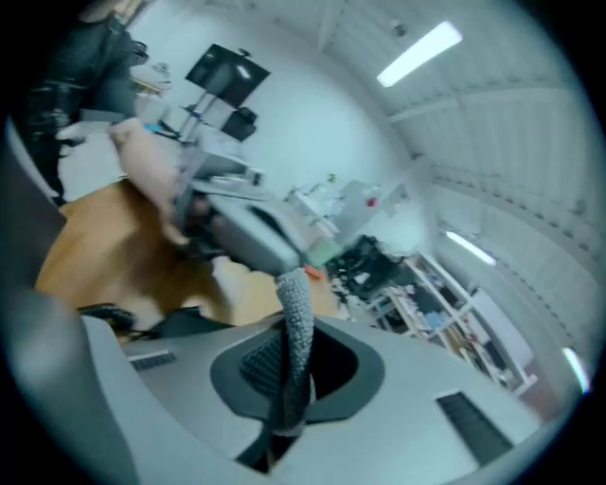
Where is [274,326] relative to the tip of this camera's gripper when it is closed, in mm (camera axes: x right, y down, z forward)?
(-11, 3, -23)

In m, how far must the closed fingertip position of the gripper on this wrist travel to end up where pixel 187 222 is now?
0.143

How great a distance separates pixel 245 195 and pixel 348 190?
2.492 meters

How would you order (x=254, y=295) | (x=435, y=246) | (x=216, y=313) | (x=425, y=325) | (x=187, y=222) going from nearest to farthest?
1. (x=187, y=222)
2. (x=216, y=313)
3. (x=254, y=295)
4. (x=425, y=325)
5. (x=435, y=246)

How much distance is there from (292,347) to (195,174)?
171 millimetres

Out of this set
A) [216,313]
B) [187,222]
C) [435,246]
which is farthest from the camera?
[435,246]

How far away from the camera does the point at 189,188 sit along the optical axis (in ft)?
0.384

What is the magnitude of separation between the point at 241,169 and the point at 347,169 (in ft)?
8.487

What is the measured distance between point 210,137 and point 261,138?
8.219 feet

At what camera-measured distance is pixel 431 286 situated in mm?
2551

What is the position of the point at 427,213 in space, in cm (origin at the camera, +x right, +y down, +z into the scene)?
(301.0, -65.1, 275.4)

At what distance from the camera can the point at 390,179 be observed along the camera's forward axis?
94.21 inches

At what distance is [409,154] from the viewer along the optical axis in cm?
216.4

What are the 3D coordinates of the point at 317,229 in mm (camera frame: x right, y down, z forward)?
(58, -41, 528)

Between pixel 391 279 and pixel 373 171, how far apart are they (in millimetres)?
1902

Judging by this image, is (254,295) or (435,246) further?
(435,246)

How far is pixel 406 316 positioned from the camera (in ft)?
6.323

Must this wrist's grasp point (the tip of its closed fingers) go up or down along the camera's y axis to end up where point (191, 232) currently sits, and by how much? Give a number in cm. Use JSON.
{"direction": "up", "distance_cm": 6.2}

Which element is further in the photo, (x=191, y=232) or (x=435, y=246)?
(x=435, y=246)

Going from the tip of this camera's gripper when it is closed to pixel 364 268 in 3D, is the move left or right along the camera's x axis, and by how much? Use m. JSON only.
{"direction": "right", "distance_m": 0.890}

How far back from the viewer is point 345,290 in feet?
6.735

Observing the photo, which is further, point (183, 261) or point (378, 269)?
point (378, 269)

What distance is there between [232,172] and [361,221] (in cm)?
250.7

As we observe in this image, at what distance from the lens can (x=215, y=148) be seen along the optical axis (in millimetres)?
117

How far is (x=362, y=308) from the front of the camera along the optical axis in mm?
3405

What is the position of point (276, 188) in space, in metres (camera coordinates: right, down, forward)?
(-0.456, -0.900, 2.379)

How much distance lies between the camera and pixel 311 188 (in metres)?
2.408
